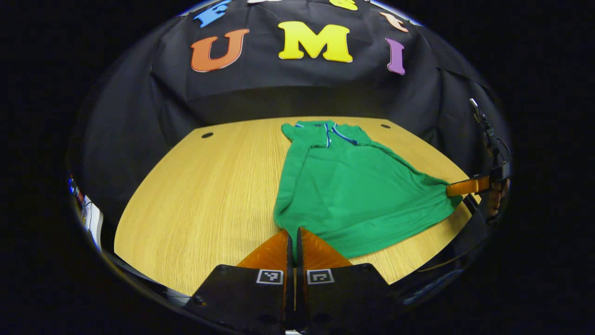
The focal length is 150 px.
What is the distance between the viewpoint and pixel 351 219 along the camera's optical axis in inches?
7.91

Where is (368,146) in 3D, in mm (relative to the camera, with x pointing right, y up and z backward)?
(207, 76, -387)

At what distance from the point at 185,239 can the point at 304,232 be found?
0.629 ft

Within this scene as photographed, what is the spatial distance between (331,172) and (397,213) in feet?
0.525

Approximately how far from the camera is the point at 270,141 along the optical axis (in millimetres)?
434

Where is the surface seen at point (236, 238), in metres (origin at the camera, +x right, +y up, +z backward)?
(-0.084, -0.110, -0.177)

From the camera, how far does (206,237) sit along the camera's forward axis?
0.561ft

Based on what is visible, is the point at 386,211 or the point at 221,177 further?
the point at 221,177

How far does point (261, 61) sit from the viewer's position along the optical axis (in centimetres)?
44.9

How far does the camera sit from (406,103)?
53.8cm

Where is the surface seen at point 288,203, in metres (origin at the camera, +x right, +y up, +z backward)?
(-0.013, -0.059, -0.224)

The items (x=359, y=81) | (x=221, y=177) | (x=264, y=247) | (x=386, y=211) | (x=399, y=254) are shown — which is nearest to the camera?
(x=264, y=247)

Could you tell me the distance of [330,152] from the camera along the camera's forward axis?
0.363 meters

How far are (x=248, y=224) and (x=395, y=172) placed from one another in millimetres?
332

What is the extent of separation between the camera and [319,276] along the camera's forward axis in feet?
0.205

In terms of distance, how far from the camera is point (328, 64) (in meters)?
0.475

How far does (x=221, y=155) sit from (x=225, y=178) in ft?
0.407

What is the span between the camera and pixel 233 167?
0.324 metres

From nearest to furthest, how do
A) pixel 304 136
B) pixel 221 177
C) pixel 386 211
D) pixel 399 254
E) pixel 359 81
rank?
pixel 399 254, pixel 386 211, pixel 221 177, pixel 304 136, pixel 359 81

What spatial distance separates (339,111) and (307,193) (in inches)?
22.90

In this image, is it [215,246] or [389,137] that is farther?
[389,137]

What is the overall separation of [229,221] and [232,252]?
5.9 cm
